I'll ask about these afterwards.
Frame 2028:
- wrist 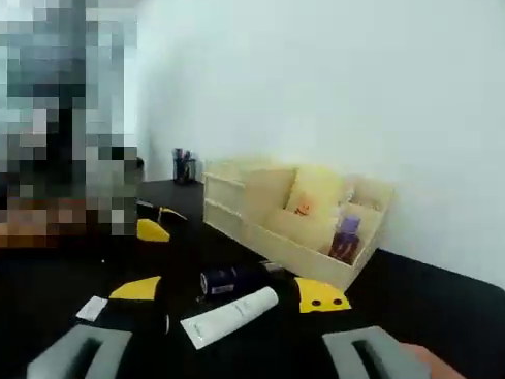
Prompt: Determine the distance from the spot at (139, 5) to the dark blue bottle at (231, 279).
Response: It's about 2.492 meters.

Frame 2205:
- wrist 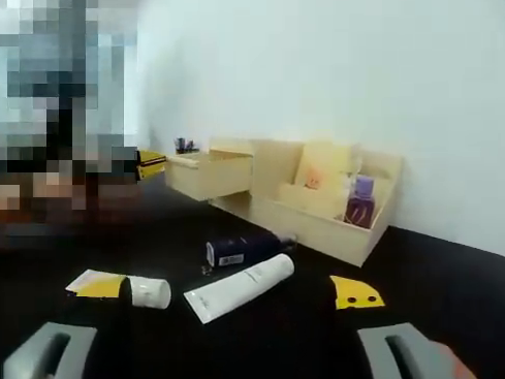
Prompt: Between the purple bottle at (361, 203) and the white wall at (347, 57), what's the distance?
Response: Best guess: 0.351 meters.

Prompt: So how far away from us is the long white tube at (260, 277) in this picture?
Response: Close to 0.205 meters.

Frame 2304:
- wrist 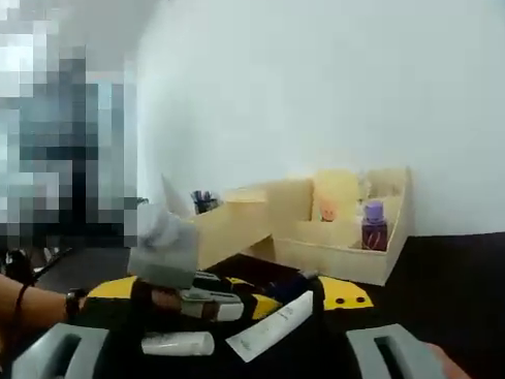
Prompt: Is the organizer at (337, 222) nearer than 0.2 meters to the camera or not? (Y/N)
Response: N.

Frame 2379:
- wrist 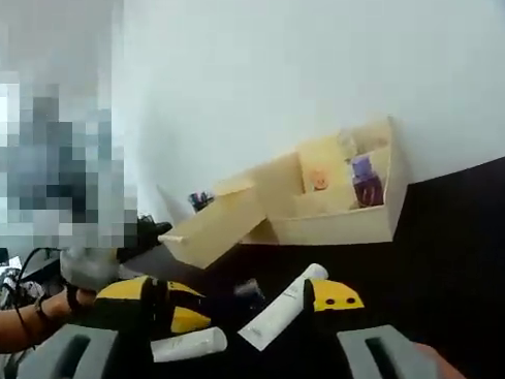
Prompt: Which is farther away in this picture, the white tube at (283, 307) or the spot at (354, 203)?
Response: The spot at (354, 203), it's more distant.

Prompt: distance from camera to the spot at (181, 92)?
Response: Looks like 0.798 meters.

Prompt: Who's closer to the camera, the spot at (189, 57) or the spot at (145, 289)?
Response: Going with the spot at (145, 289).

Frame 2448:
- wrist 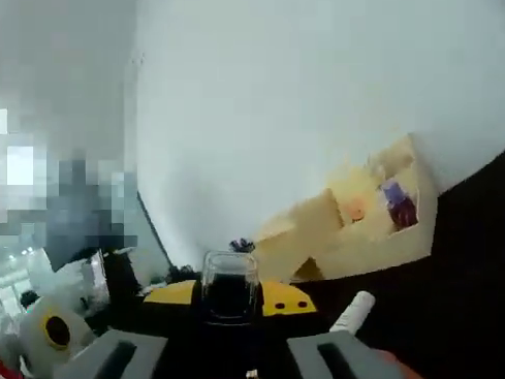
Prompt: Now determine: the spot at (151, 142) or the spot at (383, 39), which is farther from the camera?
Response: The spot at (151, 142), I'd say.

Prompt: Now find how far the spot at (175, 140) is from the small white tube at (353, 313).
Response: I get 1.159 meters.

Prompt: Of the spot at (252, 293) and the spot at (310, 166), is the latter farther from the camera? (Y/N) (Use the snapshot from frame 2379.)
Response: Y.

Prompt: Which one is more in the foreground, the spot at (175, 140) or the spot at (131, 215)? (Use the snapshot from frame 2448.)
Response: I'd say the spot at (175, 140).

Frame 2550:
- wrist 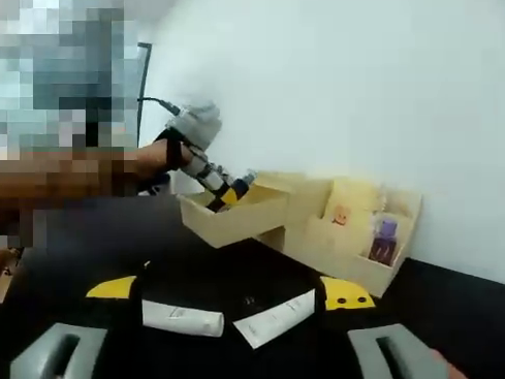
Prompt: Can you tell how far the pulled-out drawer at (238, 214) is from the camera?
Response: I'd estimate 0.331 meters.

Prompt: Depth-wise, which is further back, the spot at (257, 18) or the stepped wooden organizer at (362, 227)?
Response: Probably the spot at (257, 18).

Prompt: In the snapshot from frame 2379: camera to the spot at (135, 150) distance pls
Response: Its depth is about 1.507 meters.

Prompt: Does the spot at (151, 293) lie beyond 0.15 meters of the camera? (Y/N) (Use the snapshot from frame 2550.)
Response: Y.

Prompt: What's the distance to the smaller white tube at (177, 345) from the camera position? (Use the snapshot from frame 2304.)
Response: Approximately 0.169 meters.

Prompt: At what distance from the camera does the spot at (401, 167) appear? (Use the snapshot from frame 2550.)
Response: About 0.402 meters from the camera.

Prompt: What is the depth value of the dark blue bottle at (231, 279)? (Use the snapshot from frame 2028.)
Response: About 0.272 meters.

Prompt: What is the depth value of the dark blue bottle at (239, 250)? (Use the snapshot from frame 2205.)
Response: Approximately 0.254 meters.

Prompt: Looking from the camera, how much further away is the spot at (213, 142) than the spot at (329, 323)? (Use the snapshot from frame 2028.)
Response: My estimate is 0.724 meters.

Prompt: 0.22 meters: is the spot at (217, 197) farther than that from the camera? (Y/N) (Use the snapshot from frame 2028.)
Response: Y.

